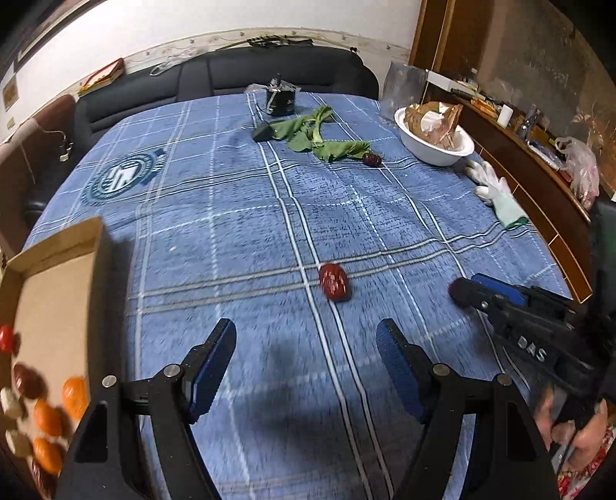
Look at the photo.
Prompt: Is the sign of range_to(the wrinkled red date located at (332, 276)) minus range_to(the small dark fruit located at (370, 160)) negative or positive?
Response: negative

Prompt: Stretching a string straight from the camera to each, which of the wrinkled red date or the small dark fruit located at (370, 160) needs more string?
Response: the small dark fruit

